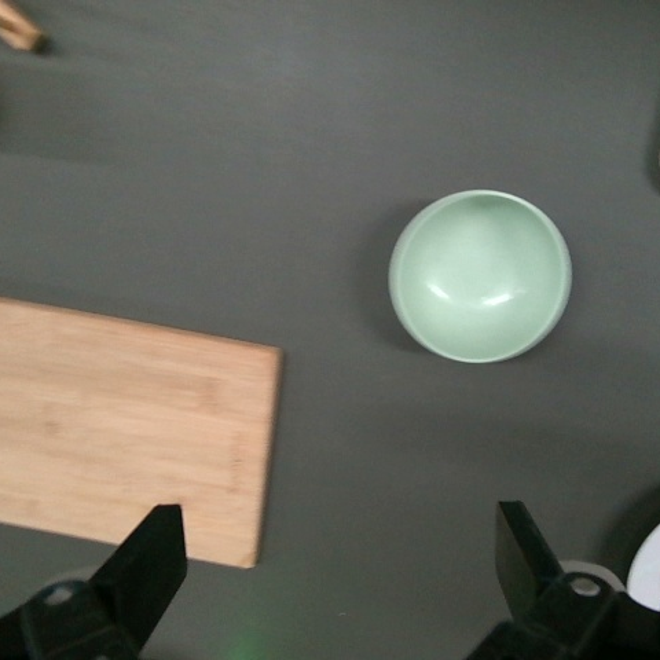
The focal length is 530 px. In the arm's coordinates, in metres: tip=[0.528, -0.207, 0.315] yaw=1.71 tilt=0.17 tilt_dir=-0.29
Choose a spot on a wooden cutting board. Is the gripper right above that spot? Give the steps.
Wooden cutting board: pixel (83, 420)
Going straight down, the gripper lands at: (389, 318)
Gap right in the picture ≈ -0.296 m
Gap up in the picture ≈ -0.096 m
Picture right, in the arm's axes = (cos(yaw), sin(yaw)) = (cos(1.71), sin(1.71)) = (-0.139, 0.990)
Picture up, in the arm's axes = (-sin(yaw), cos(yaw)) = (-0.990, -0.139)
Move = gap right × picture right + gap up × picture up = -0.296 × (-0.139, 0.990) + (-0.096) × (-0.990, -0.139) = (0.136, -0.280) m
New position = tip + move = (0.528, -0.207) + (0.136, -0.280) = (0.664, -0.487) m
Length of the move = √(0.136² + (-0.280)²) = 0.311 m
Lined up (within 0.02 m)? 0.311 ≥ 0.02, so no
